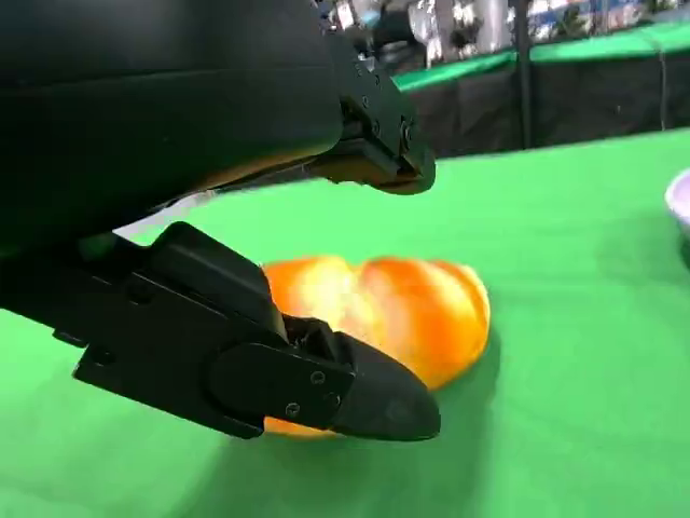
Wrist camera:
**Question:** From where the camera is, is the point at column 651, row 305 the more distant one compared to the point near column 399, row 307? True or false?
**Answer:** true

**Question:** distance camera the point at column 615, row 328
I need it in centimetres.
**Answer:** approx. 15.6 cm

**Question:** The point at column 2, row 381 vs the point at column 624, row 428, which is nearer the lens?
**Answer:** the point at column 624, row 428

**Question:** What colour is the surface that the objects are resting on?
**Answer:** Bright green

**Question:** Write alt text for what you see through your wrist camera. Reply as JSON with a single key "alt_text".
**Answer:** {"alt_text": "Black gripper fingers in front of a rounded, glossy orange object on a green surface."}

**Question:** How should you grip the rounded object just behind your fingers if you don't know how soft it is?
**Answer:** Gently, closing slowly

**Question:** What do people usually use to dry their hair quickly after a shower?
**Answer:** A hair dryer

